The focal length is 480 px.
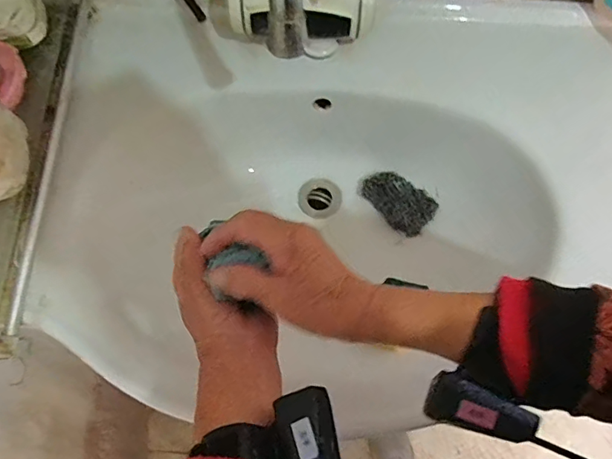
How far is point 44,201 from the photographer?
506mm

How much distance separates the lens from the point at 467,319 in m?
0.310

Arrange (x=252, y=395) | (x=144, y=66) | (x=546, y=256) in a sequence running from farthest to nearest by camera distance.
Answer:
(x=144, y=66)
(x=546, y=256)
(x=252, y=395)

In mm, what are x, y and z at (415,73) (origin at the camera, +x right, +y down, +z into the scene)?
(134, -189, 584)

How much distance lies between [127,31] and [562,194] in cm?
55.9

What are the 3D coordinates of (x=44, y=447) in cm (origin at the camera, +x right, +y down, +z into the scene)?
(-40.9, 34.2, 75.2)

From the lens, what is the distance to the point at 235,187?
0.644 m

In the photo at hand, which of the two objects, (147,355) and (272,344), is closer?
(272,344)

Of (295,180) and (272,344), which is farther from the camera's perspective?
(295,180)

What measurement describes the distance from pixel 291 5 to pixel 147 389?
1.158 ft

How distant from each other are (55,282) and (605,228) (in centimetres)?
59.1

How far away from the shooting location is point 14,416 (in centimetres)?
67.6

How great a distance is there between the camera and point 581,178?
545mm

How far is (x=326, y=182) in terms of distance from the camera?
2.231ft

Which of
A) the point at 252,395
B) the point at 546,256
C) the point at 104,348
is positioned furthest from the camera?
the point at 546,256

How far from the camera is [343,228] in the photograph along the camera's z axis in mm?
668

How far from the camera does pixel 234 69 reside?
22.58 inches

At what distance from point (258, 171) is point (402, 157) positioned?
195mm

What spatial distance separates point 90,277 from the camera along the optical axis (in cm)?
51.0

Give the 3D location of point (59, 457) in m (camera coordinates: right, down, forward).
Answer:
(-0.409, 0.380, 0.797)

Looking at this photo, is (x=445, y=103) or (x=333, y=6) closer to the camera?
(x=333, y=6)

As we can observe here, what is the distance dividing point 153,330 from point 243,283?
199mm

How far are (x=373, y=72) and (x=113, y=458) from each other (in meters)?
0.928
